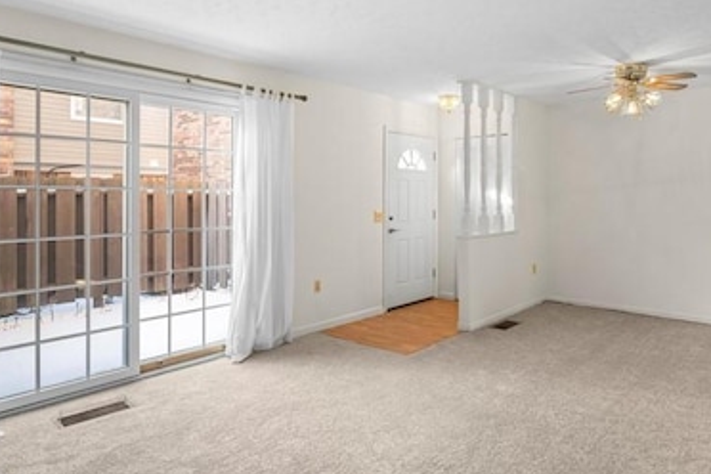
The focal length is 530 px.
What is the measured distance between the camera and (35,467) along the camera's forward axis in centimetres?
279

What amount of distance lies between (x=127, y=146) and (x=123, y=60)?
1.91ft

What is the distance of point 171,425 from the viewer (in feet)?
10.6

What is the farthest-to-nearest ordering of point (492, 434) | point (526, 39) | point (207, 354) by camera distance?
1. point (207, 354)
2. point (526, 39)
3. point (492, 434)

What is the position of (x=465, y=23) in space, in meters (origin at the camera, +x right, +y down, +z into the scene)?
(0.71, -1.37, 3.27)

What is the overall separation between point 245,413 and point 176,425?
1.25 feet

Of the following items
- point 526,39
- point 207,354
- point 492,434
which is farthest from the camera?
point 207,354

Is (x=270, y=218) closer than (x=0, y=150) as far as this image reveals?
No

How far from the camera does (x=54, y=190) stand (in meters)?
3.51

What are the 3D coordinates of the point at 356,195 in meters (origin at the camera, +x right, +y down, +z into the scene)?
(0.03, -0.44, 5.42)

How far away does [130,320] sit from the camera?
390 cm

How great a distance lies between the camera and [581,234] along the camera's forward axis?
19.7 ft

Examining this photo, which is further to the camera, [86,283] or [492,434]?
[86,283]

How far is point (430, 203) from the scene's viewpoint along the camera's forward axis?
258 inches

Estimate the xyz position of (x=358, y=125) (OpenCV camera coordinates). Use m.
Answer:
(0.04, -1.15, 5.36)

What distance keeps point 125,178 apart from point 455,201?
3.98 meters

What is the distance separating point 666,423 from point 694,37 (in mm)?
2501

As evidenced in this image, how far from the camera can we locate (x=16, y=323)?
3491mm

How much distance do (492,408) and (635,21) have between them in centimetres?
255

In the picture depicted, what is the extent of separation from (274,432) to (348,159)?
2912 millimetres

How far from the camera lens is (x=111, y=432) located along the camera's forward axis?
3.14 meters

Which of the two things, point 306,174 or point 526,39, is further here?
point 306,174

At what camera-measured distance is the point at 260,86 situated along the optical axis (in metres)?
4.41
